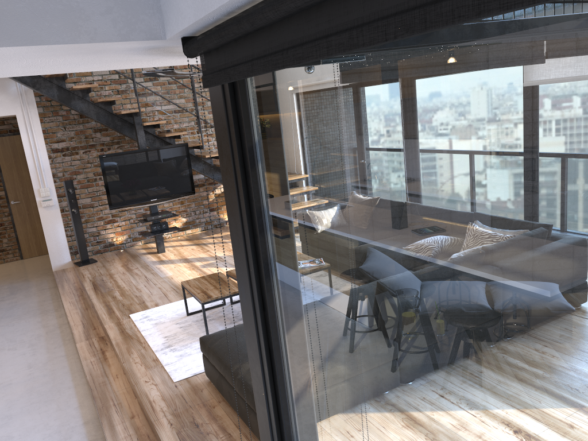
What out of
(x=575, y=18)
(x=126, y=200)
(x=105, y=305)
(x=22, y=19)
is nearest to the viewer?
(x=575, y=18)

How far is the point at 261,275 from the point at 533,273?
85 centimetres

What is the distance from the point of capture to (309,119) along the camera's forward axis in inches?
41.0

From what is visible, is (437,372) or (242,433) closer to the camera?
(437,372)

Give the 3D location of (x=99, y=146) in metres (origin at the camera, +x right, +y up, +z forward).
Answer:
(-2.87, 1.20, 7.51)

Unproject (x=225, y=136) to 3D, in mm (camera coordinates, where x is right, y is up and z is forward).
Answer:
(-183, 244, 1357)

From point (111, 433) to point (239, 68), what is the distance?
308 centimetres

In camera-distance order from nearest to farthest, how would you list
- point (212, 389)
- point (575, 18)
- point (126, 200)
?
1. point (575, 18)
2. point (212, 389)
3. point (126, 200)

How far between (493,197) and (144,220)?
683 cm

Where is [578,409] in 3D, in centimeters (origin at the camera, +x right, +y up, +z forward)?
(35, -22, 63)

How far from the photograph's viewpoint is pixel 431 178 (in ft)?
2.52

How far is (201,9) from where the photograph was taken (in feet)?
3.22

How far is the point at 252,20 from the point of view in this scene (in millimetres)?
871

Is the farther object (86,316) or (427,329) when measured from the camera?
(86,316)

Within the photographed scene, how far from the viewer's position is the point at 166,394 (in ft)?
11.8

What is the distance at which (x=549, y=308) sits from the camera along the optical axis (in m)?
0.63

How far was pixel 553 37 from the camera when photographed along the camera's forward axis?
0.56 m

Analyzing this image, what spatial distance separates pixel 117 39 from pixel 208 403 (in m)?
2.76

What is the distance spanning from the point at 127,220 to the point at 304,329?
279 inches

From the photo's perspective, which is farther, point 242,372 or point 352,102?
point 242,372

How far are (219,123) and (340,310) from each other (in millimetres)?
621

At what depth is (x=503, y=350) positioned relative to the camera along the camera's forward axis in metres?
0.72

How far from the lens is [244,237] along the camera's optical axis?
1404mm
